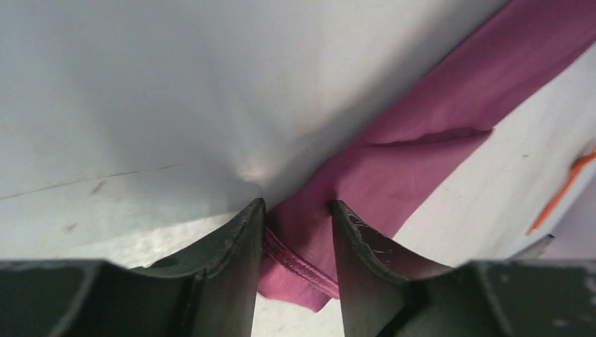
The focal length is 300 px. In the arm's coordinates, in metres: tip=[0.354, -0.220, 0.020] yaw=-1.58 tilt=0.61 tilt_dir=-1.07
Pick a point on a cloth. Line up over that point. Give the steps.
Cloth: at (384, 175)
Spot straight below the gripper: (294, 202)
Gap right in the picture ≈ 0.054 m
Gap up in the picture ≈ 0.001 m
Picture right, in the arm's axes = (cos(yaw), sin(yaw)) = (cos(-1.58), sin(-1.58)) = (-0.009, -1.000)
Picture up, in the arm's axes = (-sin(yaw), cos(yaw)) = (1.000, -0.009)
Move = gap right × picture right + gap up × picture up = 0.054 × (-0.009, -1.000) + 0.001 × (1.000, -0.009) = (0.001, -0.054) m
Goal = tip + move = (0.354, -0.220) + (0.001, -0.054) = (0.355, -0.274) m
Length of the move = √(0.001² + (-0.054)²) = 0.054 m
Lined up to begin with (within 0.02 m)? 0.054 ≥ 0.02, so no
